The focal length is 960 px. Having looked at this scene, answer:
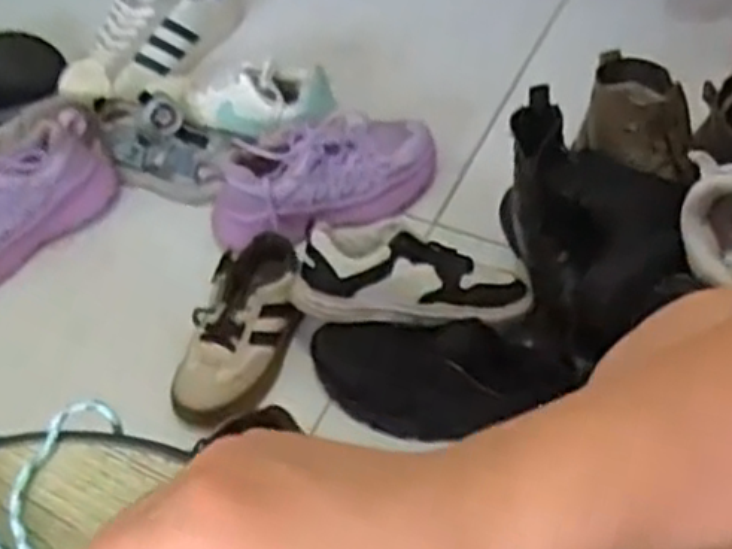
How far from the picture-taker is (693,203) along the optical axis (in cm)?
74.0

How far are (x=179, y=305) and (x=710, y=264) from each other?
0.52 m

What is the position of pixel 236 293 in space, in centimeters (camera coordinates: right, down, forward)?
(-12.4, 1.8, 91.8)

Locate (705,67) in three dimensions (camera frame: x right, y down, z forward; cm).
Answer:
(46.7, -28.4, 133.9)

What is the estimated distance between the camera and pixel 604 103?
38.87 inches

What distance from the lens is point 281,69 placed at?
109.2cm

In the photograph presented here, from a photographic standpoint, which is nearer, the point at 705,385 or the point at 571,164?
the point at 705,385

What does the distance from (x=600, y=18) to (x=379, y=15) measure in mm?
336

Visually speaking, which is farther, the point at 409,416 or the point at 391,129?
the point at 391,129

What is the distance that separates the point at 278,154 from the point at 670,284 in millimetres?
443

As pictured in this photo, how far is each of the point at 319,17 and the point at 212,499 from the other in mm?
1302

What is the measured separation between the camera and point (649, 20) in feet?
4.29

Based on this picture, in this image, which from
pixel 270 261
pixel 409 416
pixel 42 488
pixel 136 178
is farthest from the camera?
pixel 136 178

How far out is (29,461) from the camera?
40.5 centimetres

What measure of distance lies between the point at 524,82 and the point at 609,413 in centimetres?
113.3

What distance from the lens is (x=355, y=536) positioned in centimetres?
25.3

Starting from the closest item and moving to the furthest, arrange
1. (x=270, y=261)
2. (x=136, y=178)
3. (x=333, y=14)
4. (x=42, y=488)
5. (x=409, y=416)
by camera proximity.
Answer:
(x=42, y=488), (x=409, y=416), (x=270, y=261), (x=136, y=178), (x=333, y=14)

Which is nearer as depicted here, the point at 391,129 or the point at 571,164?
the point at 571,164

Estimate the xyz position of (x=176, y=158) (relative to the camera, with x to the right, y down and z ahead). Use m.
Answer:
(-0.209, -0.127, 1.058)

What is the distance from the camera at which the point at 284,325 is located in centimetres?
91.8

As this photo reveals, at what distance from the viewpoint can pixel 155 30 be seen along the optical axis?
1.18 metres

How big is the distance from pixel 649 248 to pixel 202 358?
41.0cm

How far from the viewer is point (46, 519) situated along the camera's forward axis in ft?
1.28
